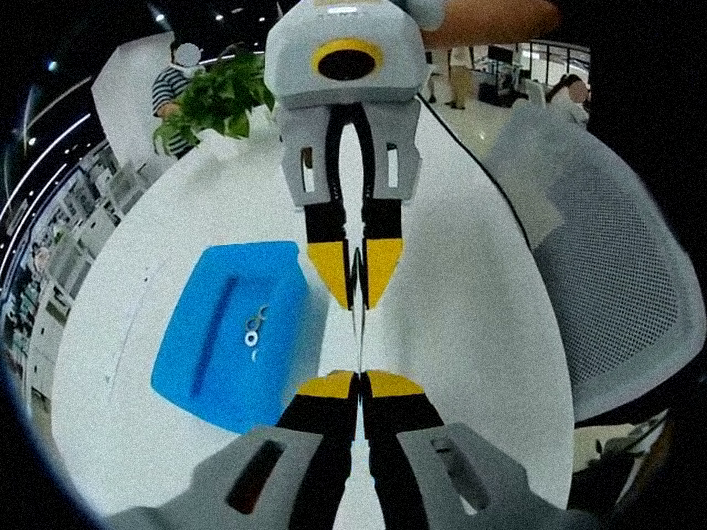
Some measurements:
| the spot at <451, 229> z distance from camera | 10.5 inches |
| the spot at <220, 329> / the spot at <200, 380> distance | 2.4 inches |
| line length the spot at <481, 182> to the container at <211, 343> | 17.1 inches |
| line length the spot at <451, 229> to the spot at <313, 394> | 9.7 inches |
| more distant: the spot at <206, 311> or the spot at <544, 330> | The spot at <206, 311> |
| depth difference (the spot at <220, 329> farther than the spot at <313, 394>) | 5.3 inches |
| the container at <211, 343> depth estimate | 8.0 inches |
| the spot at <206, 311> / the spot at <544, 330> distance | 13.8 inches |
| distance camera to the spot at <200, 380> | 6.9 inches |
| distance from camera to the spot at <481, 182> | 12.8 inches |
